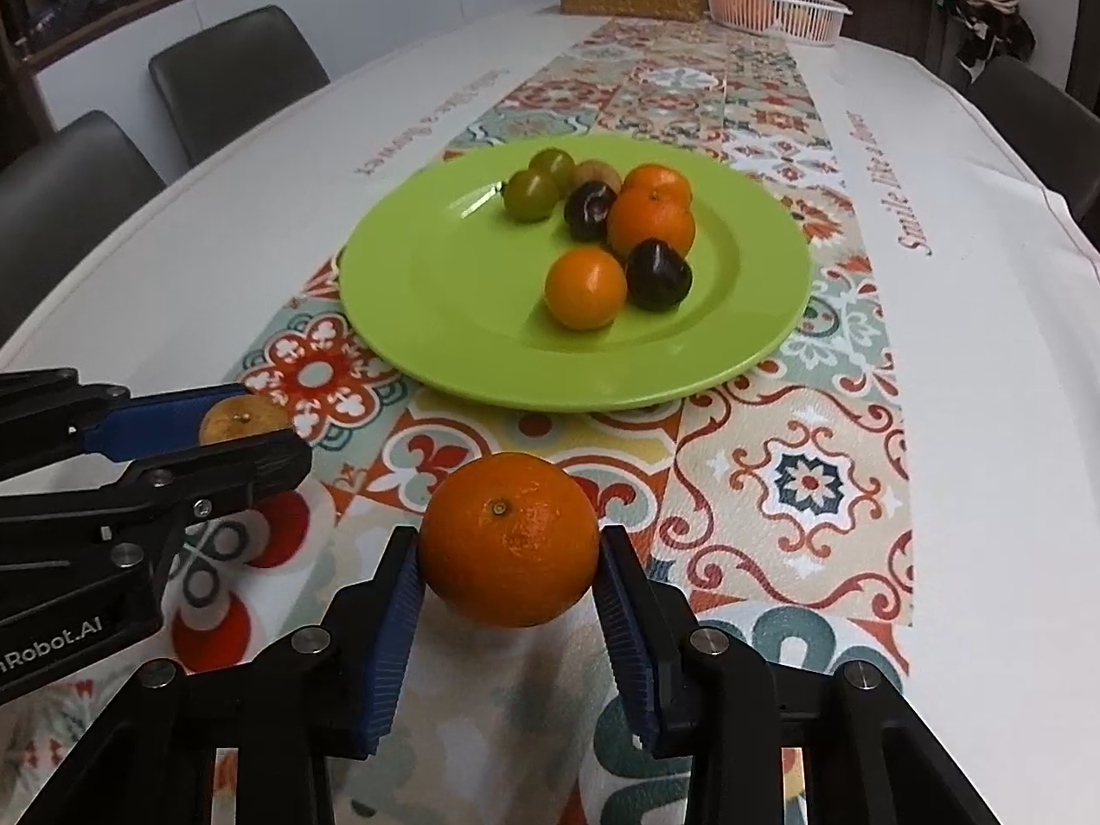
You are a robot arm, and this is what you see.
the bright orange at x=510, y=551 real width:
37 mm.
